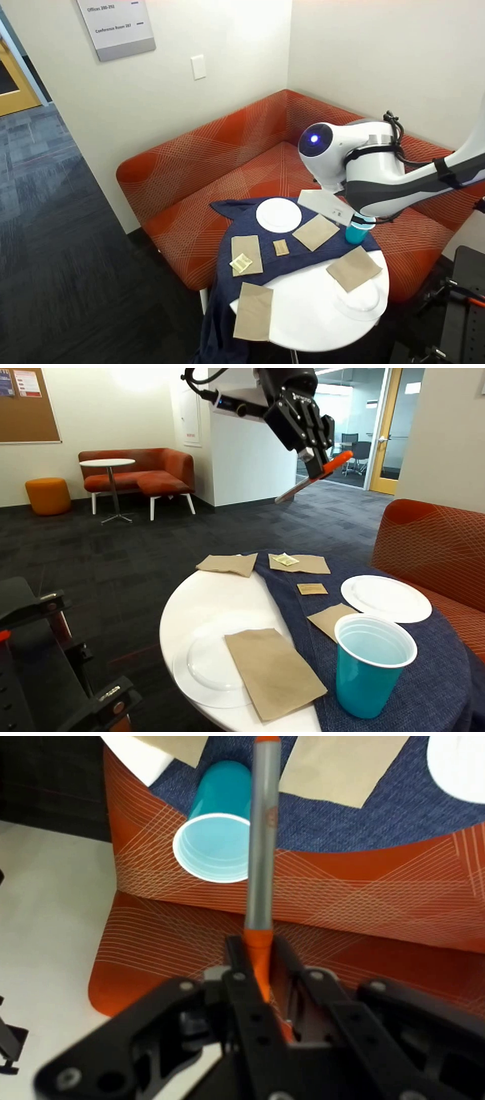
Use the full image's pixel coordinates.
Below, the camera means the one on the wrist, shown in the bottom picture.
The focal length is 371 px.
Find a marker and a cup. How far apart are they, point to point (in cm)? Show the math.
Marker: at (262, 842), depth ~ 15.5 cm
Cup: at (221, 792), depth ~ 37.7 cm
Offset in the image plane ~ 9.7 cm
Depth offset = 37.7 - 15.5 = 22.2 cm
Distance = sqrt(offset in the image plane**2 + depth offset**2) = sqrt(9.7**2 + 22.2**2) = 24.2 cm
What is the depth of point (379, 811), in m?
0.441
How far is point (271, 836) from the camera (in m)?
0.155
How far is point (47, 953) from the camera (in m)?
1.145
